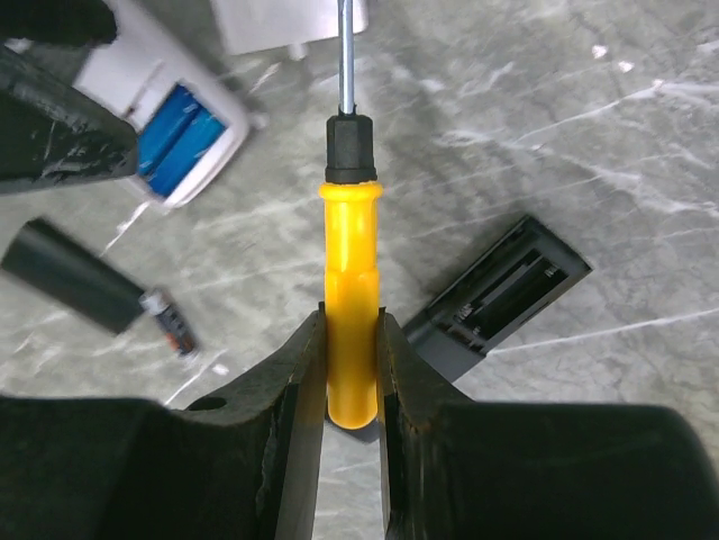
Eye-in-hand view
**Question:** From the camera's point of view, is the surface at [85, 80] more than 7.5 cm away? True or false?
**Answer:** True

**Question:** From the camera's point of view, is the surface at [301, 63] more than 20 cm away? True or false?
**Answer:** False

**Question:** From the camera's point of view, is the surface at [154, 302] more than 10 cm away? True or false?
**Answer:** True

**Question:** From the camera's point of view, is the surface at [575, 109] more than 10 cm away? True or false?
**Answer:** True

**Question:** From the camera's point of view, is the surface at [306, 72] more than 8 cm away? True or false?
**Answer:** True

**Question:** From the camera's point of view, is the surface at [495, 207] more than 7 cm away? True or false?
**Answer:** True

